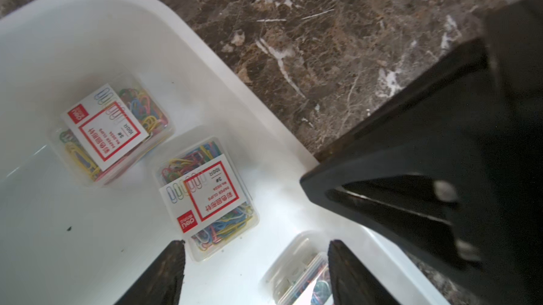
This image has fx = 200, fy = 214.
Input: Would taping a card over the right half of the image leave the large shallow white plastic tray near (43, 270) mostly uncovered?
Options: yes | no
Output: yes
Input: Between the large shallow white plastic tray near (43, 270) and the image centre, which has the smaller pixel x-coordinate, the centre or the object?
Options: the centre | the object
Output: the object
